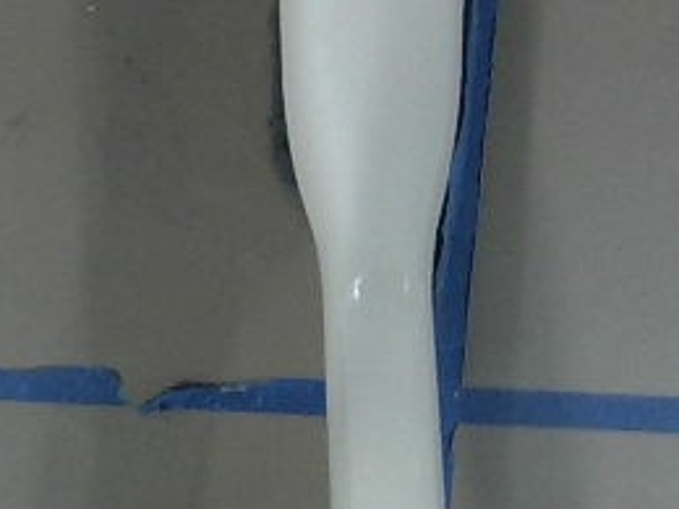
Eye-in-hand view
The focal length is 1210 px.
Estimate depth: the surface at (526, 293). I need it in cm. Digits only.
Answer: 32.0
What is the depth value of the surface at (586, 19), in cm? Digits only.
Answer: 31.3
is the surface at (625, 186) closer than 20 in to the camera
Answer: yes
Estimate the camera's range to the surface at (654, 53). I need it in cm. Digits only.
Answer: 31.7
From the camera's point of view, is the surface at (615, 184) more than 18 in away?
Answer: no
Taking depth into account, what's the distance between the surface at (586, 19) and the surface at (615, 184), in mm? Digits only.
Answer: 42
